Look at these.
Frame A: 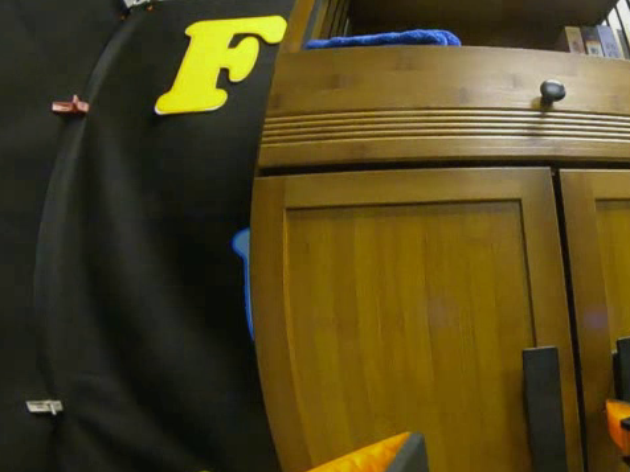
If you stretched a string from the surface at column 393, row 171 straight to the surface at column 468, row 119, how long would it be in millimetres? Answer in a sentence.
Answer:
The distance from the surface at column 393, row 171 to the surface at column 468, row 119 is 95 millimeters.
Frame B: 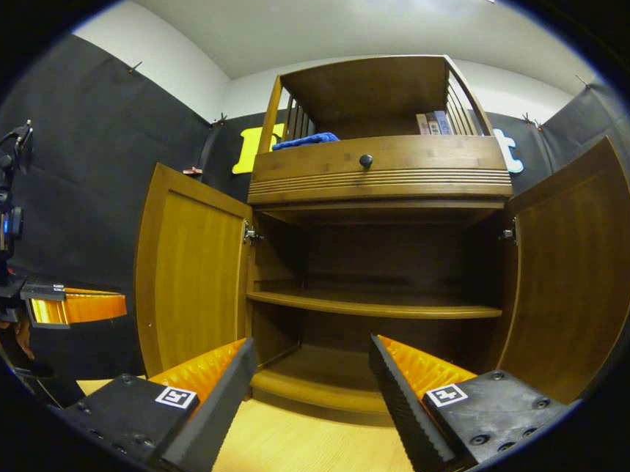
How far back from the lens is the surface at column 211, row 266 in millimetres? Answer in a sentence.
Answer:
From the viewpoint of this photo, the surface at column 211, row 266 is 415 millimeters away.
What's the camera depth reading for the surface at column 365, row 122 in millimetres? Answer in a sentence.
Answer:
Seen from the camera, the surface at column 365, row 122 lies at a depth of 888 millimeters.
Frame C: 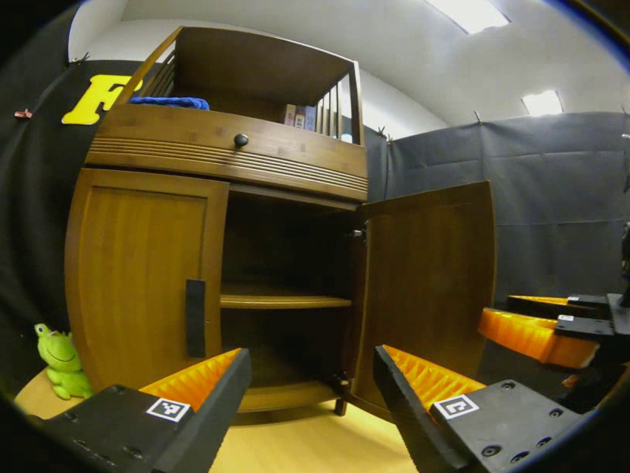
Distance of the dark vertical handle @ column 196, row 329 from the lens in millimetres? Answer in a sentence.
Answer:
From the lens, the dark vertical handle @ column 196, row 329 is about 341 millimeters away.
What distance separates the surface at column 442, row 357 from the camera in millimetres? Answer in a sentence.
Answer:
Measured from the camera, the surface at column 442, row 357 is 303 millimeters away.
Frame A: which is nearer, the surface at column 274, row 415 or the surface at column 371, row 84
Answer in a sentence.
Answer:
Measured from the camera, the closer of the surface at column 274, row 415 and the surface at column 371, row 84 is the surface at column 274, row 415.
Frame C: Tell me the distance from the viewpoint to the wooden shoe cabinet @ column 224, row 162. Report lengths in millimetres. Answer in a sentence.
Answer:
Looking through the camera, the wooden shoe cabinet @ column 224, row 162 is about 402 millimeters away.
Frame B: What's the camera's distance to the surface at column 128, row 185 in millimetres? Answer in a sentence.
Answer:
The camera is separated from the surface at column 128, row 185 by 764 millimeters.
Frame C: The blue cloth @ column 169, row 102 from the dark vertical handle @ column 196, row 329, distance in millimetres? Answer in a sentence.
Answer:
The distance separating the blue cloth @ column 169, row 102 and the dark vertical handle @ column 196, row 329 is roughly 524 millimeters.
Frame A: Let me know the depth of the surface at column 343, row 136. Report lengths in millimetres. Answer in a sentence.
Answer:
Seen from the camera, the surface at column 343, row 136 lies at a depth of 402 millimeters.
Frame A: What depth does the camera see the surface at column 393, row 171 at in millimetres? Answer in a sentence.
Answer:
The camera sees the surface at column 393, row 171 at a depth of 381 millimeters.
